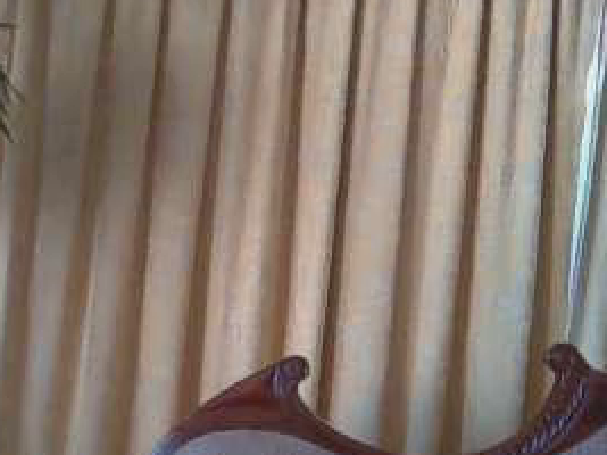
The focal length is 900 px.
Estimate depth: pixel (48,369).
2.45 m
What's the as-the-crow-flies distance from pixel (326,378) to pixel (107,394)?
0.61 m
What distance separates pixel (158,387) from pixel (285,76)?
0.93 m
